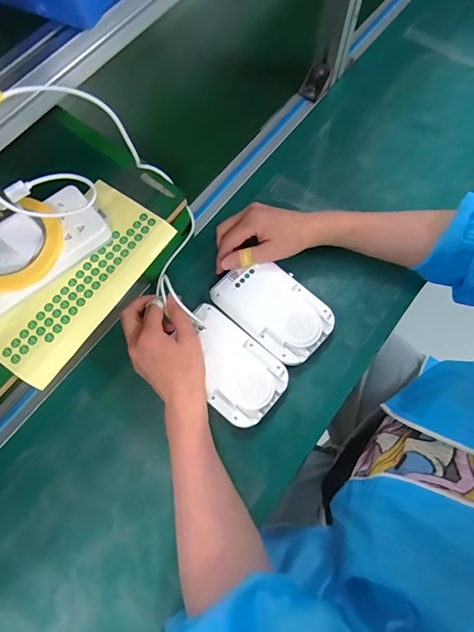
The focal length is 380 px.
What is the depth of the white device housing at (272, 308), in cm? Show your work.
Endpoints: (230, 271), (318, 347)
Actual size ~ 15.1 cm
Apparent size = sqrt((318 - 230)**2 + (347 - 271)**2) = 116 px
Depth = focal length * actual size / apparent size = 380 * 15.1 / 116 = 49.5 cm
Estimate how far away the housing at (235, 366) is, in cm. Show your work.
Endpoints: (193, 312), (285, 389)
Actual size ~ 14.9 cm
Apparent size = sqrt((285 - 193)**2 + (389 - 312)**2) = 120 px
Depth = focal length * actual size / apparent size = 380 * 14.9 / 120 = 47.2 cm
